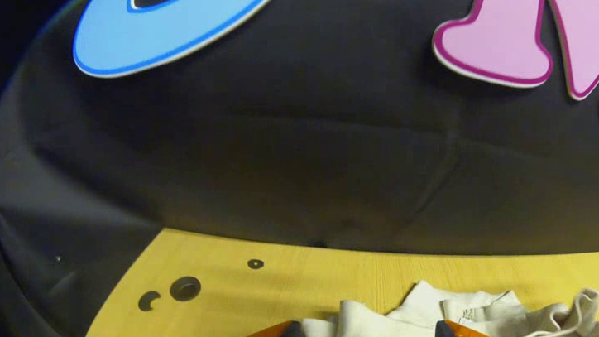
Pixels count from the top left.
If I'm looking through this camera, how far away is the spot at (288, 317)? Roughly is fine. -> ~12 inches.
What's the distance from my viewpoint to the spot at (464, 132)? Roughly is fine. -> ~8 inches.
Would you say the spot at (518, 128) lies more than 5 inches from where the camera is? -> Yep.
